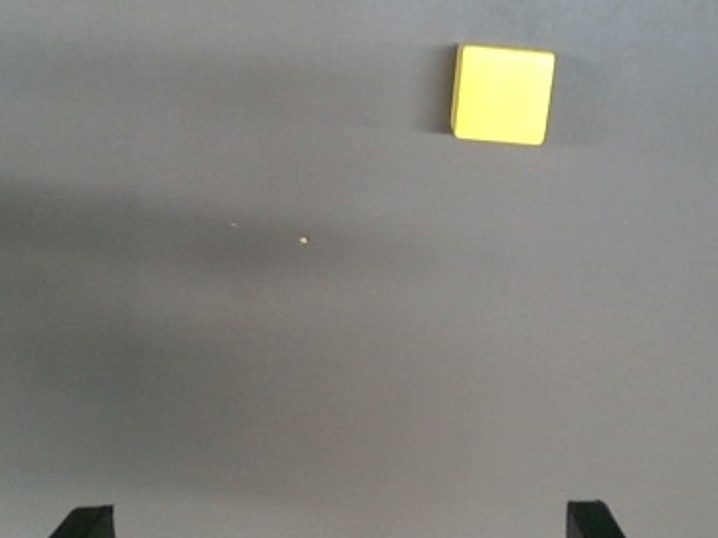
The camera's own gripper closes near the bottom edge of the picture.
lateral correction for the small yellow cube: right by 3 inches
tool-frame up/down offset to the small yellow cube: up by 4 inches
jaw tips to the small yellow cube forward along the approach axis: 10 inches
